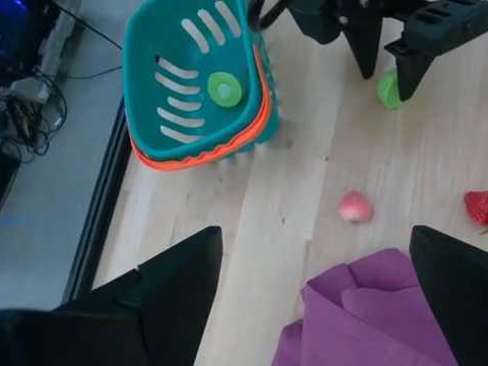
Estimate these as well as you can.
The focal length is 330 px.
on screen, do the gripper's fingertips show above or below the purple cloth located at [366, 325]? above
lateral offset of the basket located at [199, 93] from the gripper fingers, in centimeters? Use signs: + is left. 13.5
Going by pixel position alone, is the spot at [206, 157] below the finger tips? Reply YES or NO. NO
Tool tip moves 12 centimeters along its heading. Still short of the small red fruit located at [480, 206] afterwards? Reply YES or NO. YES
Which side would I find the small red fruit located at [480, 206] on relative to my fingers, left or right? right
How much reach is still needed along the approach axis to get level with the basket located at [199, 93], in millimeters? 371
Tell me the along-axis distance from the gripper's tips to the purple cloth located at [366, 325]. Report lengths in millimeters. 105
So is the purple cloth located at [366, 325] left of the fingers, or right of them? right
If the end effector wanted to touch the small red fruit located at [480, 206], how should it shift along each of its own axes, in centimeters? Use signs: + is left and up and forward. -15.2, -5.6, 15.9
